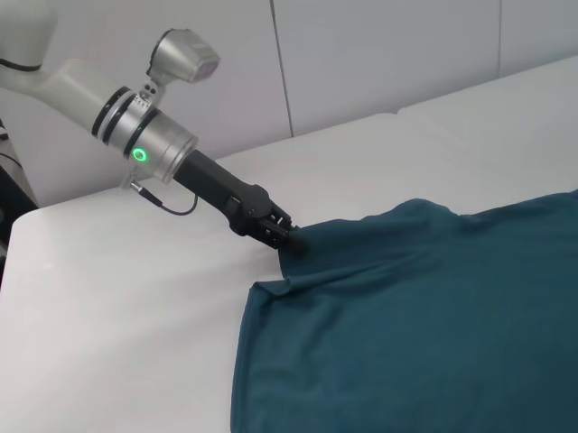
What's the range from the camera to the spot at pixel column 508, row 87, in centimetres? 89.0 cm
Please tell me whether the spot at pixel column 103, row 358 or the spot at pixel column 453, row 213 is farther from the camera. the spot at pixel column 453, row 213
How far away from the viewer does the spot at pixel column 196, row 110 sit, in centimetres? 80.3 cm
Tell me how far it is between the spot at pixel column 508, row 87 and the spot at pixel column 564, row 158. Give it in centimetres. 27.0 cm
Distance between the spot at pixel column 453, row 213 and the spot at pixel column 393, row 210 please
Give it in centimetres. 6.6 cm
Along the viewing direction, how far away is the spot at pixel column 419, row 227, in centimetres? 58.1 cm
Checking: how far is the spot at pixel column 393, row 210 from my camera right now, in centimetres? 62.0 cm
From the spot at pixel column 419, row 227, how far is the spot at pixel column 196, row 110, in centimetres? 39.2 cm
